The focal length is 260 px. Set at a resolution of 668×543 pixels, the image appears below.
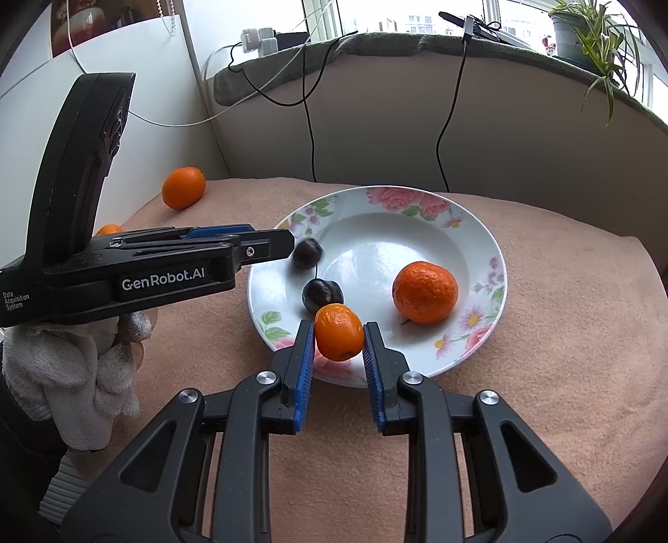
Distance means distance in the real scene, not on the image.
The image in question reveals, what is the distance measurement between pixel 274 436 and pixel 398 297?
0.362 ft

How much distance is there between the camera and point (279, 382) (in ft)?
0.250

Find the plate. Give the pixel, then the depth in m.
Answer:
[493, 251], 0.155 m

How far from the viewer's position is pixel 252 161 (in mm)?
519

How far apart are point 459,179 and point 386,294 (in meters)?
0.294

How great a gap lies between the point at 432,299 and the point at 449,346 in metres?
0.028

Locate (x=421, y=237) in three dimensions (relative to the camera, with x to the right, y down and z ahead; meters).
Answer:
(0.070, -0.023, 0.204)

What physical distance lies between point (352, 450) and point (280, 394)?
73mm

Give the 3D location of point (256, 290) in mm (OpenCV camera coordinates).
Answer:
(-53, 18, 167)

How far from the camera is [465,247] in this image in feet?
0.573

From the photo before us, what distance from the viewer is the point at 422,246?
0.657 ft

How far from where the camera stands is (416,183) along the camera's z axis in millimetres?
404

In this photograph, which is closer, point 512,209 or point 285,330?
point 285,330

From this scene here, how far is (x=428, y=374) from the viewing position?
108mm

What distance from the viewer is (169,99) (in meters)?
0.360

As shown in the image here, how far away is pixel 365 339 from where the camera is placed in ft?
0.358

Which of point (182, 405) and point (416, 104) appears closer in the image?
point (182, 405)

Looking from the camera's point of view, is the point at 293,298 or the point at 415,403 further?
the point at 293,298
